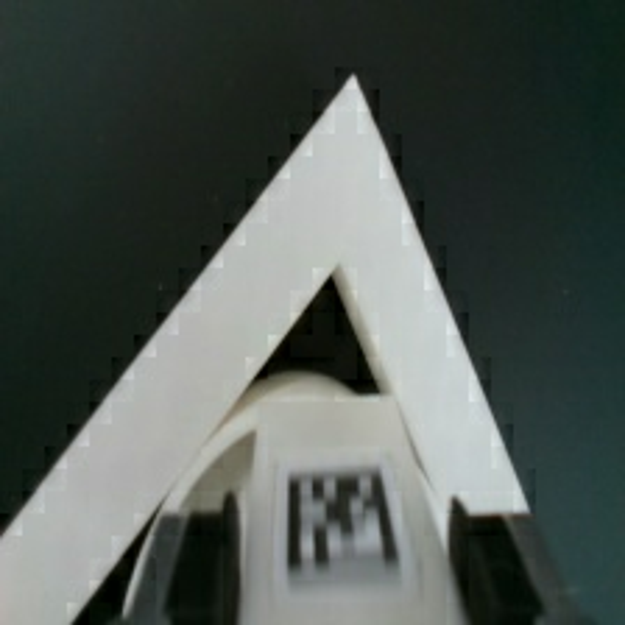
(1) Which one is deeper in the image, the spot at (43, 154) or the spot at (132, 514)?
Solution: spot at (43, 154)
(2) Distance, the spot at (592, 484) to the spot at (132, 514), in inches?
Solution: 6.1
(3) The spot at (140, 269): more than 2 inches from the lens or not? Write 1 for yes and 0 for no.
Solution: 1
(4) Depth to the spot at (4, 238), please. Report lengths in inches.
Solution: 5.2
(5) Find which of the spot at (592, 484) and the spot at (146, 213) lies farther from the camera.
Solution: spot at (592, 484)
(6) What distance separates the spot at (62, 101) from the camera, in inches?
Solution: 5.2
